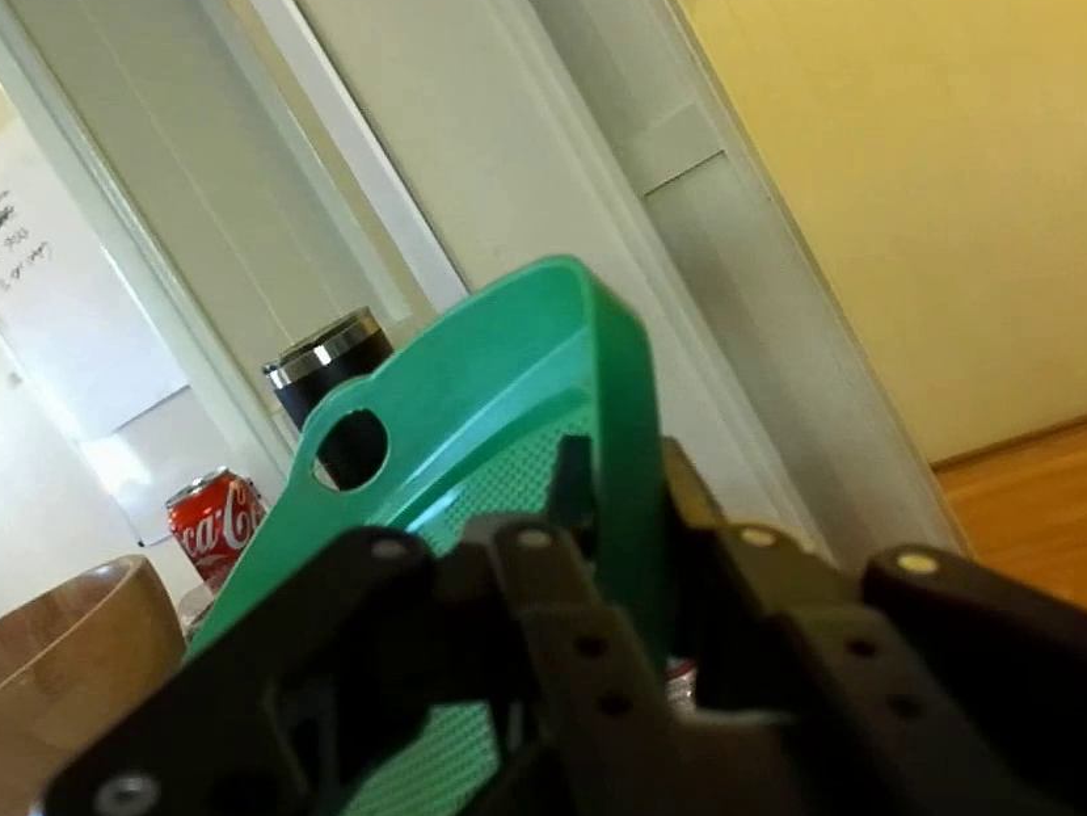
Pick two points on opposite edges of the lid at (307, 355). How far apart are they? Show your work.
Real span ≈ 8.2 cm
Opposite edges: (268, 378), (374, 318)
Span in pixels = sqrt((374 - 268)^2 + (378 - 318)^2) = 122 px
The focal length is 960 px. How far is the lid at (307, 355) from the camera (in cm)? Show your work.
Depth = focal length * real span / span in pixels = 960 * 8.2 / 122 = 64.5 cm
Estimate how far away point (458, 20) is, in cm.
150.9
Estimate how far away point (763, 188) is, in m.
1.519
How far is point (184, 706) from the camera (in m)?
0.094
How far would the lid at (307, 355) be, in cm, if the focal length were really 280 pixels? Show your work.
Depth = focal length * real span / span in pixels = 280 * 8.2 / 122 = 18.8 cm
